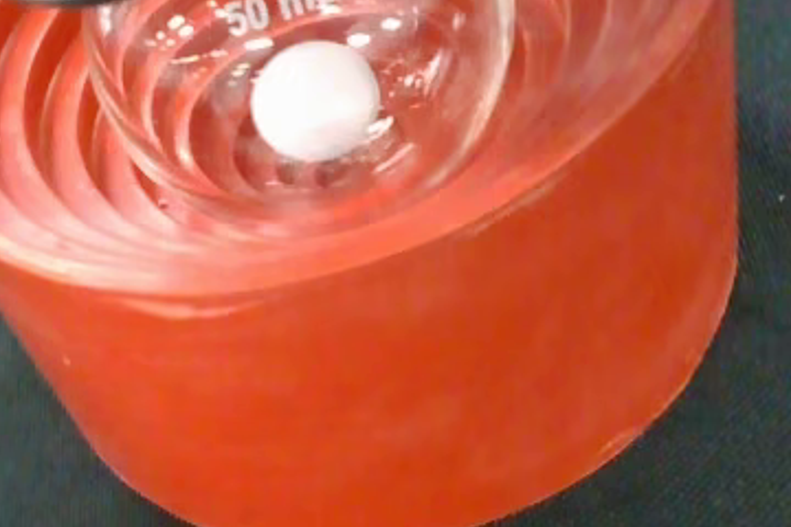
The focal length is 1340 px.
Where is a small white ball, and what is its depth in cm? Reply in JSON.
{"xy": [313, 95], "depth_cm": 14.2}
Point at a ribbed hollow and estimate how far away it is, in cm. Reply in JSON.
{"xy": [407, 308], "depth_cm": 12.3}
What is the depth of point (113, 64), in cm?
15.2
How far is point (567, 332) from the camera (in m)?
0.13
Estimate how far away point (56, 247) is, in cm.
13.5
